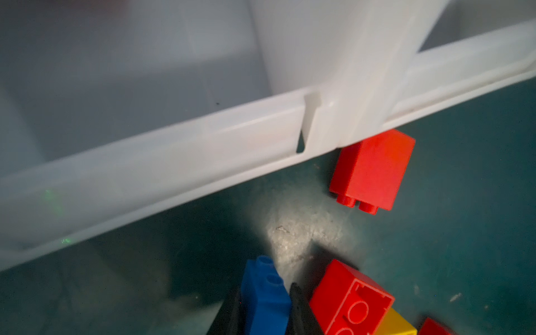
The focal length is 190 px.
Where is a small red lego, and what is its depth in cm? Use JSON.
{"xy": [373, 171], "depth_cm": 9.8}
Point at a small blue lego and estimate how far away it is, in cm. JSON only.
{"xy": [262, 301], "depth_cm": 7.6}
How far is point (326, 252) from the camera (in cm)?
11.7
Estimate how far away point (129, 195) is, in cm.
5.4
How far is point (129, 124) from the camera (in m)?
0.082
